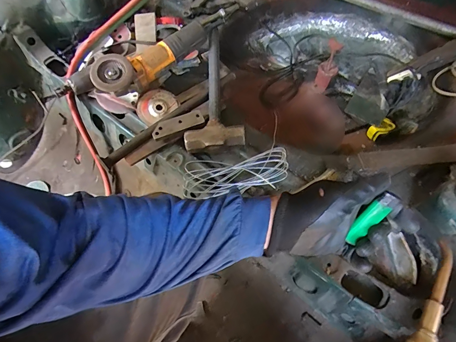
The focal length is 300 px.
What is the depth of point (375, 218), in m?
0.355
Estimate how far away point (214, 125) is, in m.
0.655
